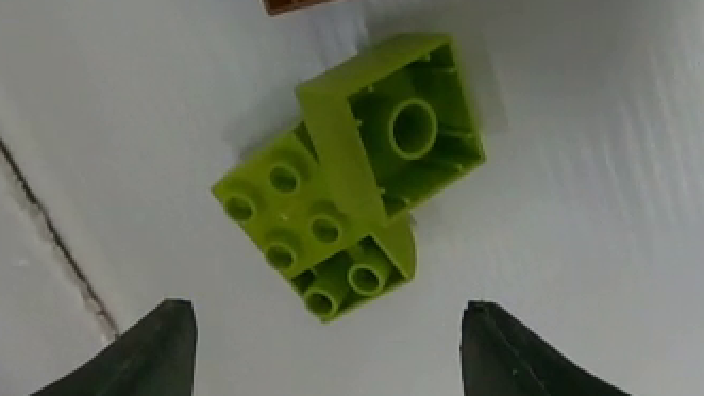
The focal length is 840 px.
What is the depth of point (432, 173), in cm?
19.0
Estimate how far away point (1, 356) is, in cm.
30.2
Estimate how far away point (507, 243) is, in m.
0.212
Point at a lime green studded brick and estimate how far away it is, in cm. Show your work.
Position in the image: (390, 113)
Edges: (365, 51), (424, 199)
Span in pixels = sqrt((424 - 365)^2 + (199 - 51)^2) = 159 px
True span: about 3.5 cm
Distance from the camera = focal length * true span / span in pixels = 840 * 3.5 / 159 = 18.5 cm
